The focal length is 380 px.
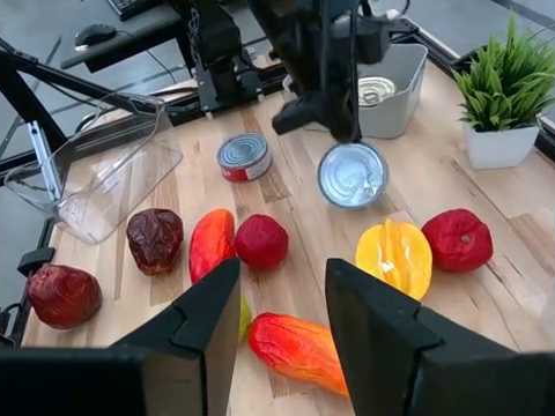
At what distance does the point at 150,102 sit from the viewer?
66.3cm

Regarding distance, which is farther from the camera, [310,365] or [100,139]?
[100,139]

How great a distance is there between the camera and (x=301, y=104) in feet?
1.242

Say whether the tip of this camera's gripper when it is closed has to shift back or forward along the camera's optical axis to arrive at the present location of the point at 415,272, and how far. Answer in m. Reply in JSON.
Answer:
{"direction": "forward", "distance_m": 0.268}

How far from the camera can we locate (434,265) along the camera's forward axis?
1.332 feet

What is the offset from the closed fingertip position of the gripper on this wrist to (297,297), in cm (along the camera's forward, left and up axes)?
(32.8, -2.1, -8.4)

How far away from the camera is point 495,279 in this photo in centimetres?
40.8

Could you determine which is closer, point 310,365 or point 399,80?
point 310,365

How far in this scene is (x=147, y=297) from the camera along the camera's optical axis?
479mm

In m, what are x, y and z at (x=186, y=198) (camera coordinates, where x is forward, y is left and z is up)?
(0.592, 0.146, 0.016)

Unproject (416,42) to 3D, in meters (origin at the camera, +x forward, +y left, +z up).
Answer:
(0.731, -0.262, 0.314)

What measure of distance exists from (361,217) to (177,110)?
447 millimetres

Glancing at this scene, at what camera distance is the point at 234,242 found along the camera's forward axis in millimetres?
459

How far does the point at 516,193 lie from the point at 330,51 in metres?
0.287

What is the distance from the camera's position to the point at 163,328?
0.064 m

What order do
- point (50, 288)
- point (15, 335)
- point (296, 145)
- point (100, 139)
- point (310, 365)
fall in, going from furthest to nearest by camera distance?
point (100, 139) > point (296, 145) > point (15, 335) > point (50, 288) > point (310, 365)

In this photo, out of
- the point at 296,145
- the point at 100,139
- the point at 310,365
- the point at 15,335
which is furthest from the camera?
the point at 100,139

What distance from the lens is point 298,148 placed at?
2.026ft

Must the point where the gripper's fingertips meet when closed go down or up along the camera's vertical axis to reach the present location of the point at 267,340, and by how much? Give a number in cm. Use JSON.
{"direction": "down", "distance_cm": 10.8}

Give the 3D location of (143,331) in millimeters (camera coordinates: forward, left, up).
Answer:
(63, 23, -21)

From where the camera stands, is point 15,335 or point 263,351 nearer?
point 263,351

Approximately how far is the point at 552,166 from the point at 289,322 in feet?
1.264

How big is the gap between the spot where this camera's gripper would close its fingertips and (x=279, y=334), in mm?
269

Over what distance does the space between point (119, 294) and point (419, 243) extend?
14.88 inches

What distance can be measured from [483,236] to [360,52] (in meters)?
0.220

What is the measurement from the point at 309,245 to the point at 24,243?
201.7cm

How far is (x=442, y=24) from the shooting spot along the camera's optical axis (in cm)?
246.0
